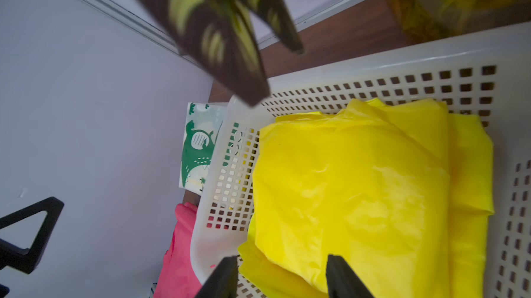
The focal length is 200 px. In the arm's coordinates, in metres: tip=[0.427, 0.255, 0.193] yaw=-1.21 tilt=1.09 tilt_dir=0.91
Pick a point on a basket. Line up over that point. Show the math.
Basket: at (483, 72)
Going straight down, the gripper lands at: (376, 259)
Error right in the picture ≈ 0.099 m
Error up in the picture ≈ 0.107 m
Picture right, in the arm's axes = (cos(yaw), sin(yaw)) = (cos(-1.21), sin(-1.21)) = (0.353, -0.936)
Picture up, in the arm's axes = (-sin(yaw), cos(yaw)) = (0.936, 0.353)
Move = error right * picture right + error up * picture up = 0.099 * (0.353, -0.936) + 0.107 * (0.936, 0.353) = (0.135, -0.055) m
New position = tip + move = (0.427, 0.255) + (0.135, -0.055) = (0.562, 0.200) m
Distance to move = sqrt(0.135^2 + (-0.055)^2) = 0.146 m
Lined up before the move (within 0.02 m)? 0.146 >= 0.02, so no
